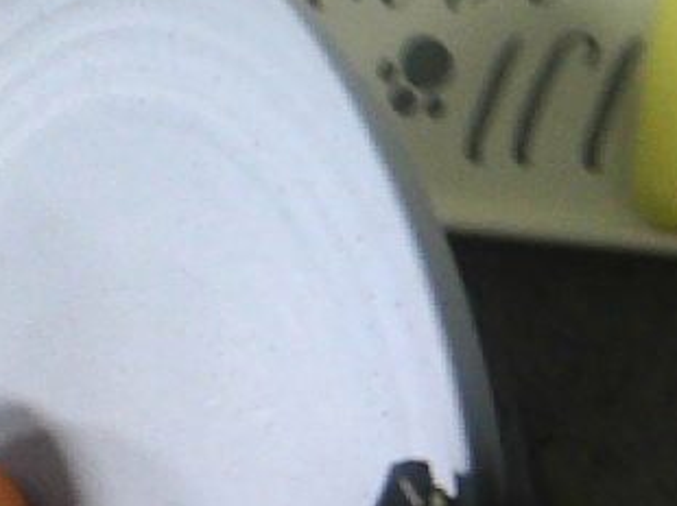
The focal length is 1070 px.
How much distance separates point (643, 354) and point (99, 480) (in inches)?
4.27

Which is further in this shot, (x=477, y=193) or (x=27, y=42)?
(x=477, y=193)

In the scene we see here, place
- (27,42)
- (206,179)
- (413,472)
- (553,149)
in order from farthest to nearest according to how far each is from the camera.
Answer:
(553,149), (27,42), (206,179), (413,472)

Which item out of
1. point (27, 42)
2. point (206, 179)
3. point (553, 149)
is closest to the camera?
point (206, 179)

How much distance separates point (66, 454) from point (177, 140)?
69mm

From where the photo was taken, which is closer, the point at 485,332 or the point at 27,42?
the point at 27,42

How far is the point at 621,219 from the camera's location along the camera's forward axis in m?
0.215

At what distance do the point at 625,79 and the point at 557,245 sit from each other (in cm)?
3.8

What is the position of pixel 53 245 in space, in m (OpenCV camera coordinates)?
(-0.054, -0.002, 0.216)

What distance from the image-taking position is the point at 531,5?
0.240 metres

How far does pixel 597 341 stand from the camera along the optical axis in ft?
0.724

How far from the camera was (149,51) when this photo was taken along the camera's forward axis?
187 millimetres

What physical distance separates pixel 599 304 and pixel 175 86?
0.322ft

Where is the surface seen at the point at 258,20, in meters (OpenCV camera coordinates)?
(-0.012, -0.034, 0.161)

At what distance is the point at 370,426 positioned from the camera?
0.152 meters

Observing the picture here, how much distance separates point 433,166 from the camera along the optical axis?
0.808 feet

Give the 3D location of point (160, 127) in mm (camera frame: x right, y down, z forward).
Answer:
(-30, -22, 190)

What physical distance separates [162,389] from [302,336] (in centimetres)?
3.9

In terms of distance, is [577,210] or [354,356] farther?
[577,210]

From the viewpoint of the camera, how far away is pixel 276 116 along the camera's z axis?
0.539 ft

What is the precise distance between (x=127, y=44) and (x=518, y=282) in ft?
0.316

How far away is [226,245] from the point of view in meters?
0.178

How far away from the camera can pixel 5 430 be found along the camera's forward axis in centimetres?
22.8
